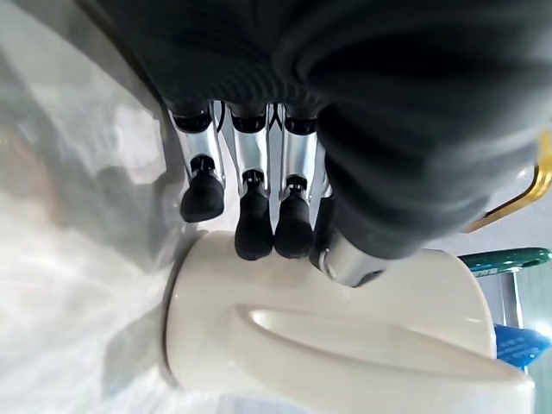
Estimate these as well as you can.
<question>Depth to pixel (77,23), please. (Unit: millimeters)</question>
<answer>around 64 millimeters</answer>
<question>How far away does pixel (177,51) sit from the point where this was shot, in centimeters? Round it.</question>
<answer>around 7 centimeters</answer>
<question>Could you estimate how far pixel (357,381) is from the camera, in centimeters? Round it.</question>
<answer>around 9 centimeters</answer>
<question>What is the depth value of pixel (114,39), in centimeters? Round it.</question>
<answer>around 8 centimeters</answer>
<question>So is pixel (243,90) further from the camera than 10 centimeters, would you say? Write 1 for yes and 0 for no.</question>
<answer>0</answer>
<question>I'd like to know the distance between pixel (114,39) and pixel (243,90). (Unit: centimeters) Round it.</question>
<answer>around 4 centimeters</answer>
